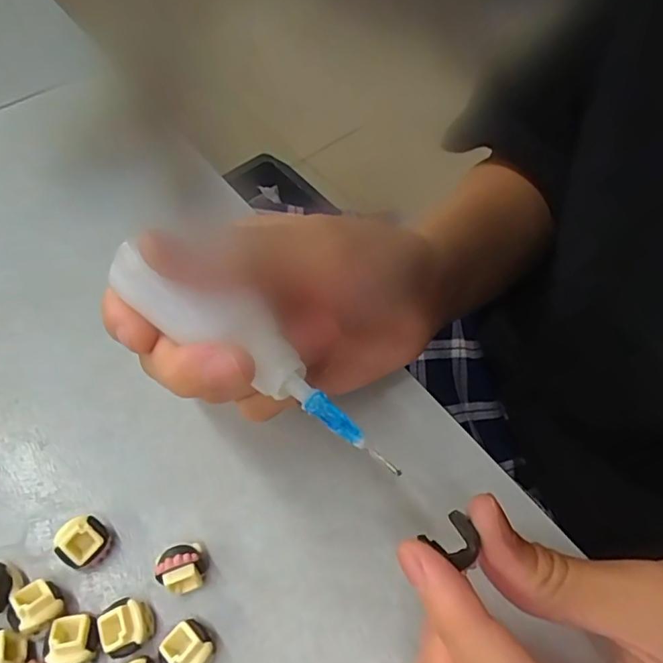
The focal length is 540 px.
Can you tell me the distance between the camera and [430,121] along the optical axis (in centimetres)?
43.3

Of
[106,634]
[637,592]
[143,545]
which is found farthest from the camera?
[143,545]

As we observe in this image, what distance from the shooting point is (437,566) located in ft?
0.434

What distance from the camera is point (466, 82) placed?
42.4cm

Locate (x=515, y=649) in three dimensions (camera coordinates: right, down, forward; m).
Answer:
(0.041, 0.071, 0.122)

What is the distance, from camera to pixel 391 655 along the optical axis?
0.582 feet

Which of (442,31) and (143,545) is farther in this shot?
(442,31)

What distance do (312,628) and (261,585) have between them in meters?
0.022

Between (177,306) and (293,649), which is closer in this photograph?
(177,306)

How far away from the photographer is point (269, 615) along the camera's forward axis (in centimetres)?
18.1

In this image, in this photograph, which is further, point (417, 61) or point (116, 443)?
point (417, 61)

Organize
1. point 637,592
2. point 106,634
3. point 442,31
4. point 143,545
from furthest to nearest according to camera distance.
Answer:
point 442,31 → point 143,545 → point 106,634 → point 637,592

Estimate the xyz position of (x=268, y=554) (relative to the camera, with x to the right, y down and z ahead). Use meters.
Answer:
(-0.023, 0.081, 0.190)

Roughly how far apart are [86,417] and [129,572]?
64 mm

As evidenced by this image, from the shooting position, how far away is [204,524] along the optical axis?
0.192 metres

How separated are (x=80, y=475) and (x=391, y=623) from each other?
0.415 ft

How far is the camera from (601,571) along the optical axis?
0.476 ft

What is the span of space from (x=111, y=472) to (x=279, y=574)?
0.075m

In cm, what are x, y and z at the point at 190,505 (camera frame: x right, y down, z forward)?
(-5.3, 6.5, 19.6)

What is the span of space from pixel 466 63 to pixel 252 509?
1.200 ft

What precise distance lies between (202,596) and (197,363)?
3.63 inches

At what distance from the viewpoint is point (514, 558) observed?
139 millimetres

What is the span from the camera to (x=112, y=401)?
0.215 metres
